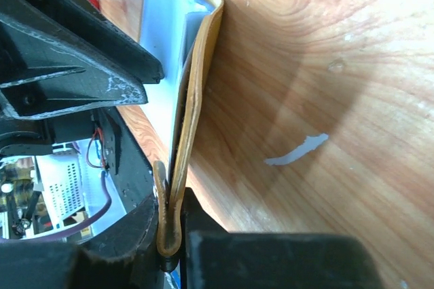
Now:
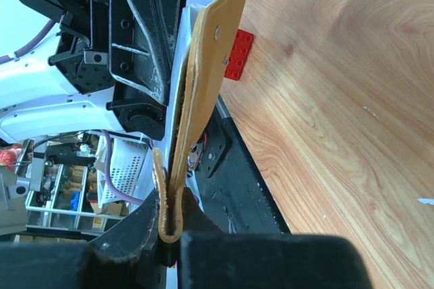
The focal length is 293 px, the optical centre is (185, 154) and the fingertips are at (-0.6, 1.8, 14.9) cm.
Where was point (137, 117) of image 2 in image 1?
[6, 147]
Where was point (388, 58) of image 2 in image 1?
out of view
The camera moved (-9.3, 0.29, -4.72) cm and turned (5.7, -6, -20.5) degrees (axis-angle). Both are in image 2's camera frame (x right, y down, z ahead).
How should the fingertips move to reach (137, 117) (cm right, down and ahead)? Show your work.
Same point in image 1: (6, 147)
Lens distortion: small
Without the rotation = (6, 147) rotated by (-5.7, 6, 20.5) degrees = (54, 122)
Shift in x = 54 - 137 = -83 px
Pixels from centre = 54 - 185 = -131 px
Depth = (focal length * move right - pixels from centre * move ahead) / shift = (293 * (-9.3) - (-131) * (-4.72)) / (-83) = (-2724.9 - 618.32) / (-83) = -3343.22 / (-83) = 40.3 cm
Right of the camera: about -6.7 cm
Down from the camera: about -5.2 cm
From the fingertips = (right, down, depth) - fingertips = (-6.7, -5.2, 40.3) - (-0.6, 1.8, 14.9) = (-6.1, -7.0, 25.4) cm
Would the fingertips close on that exact spot? no
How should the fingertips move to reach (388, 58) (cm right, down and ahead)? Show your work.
Same point in image 1: out of view, so can't triangulate
Depth: about 19.9 cm
Right of the camera: about 14.0 cm
Down from the camera: about -6.7 cm
From the fingertips = (right, down, depth) - fingertips = (14.0, -6.7, 19.9) - (-0.6, 1.8, 14.9) = (14.6, -8.5, 5.0) cm
Would the fingertips close on that exact spot? no
